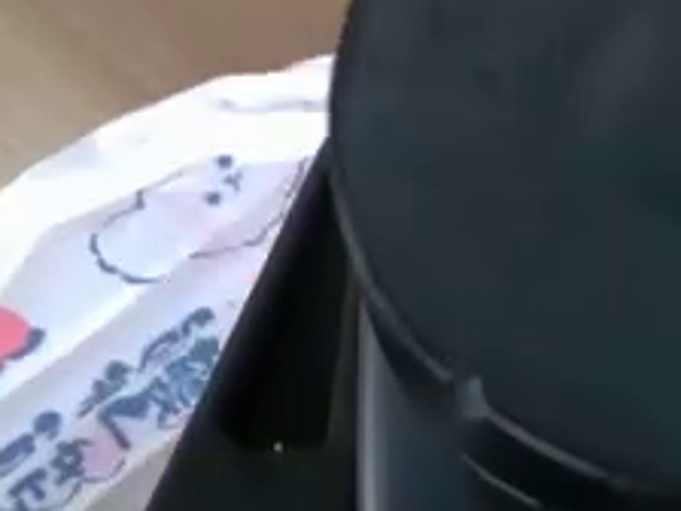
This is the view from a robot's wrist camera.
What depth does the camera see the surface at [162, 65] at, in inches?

Approximately 17.3 inches.

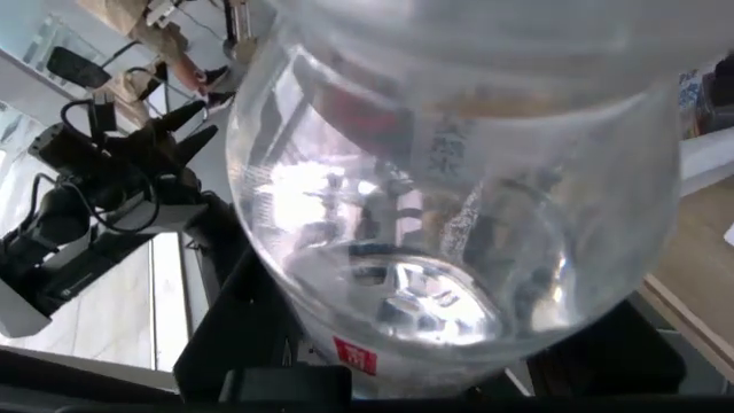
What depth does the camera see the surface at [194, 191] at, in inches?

Approximately 24.9 inches.

